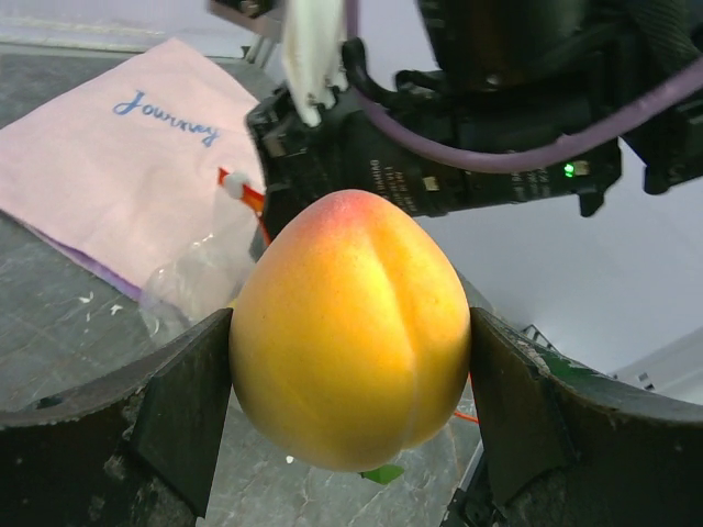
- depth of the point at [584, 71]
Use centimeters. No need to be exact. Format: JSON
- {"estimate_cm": 14}
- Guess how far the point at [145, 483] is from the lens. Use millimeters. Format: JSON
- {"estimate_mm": 82}
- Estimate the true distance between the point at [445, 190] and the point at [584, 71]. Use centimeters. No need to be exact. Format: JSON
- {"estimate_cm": 6}
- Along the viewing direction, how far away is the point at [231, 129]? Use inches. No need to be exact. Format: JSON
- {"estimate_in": 24}
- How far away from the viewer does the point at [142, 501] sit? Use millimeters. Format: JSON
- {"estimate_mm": 81}
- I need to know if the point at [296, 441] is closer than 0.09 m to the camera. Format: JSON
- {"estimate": false}
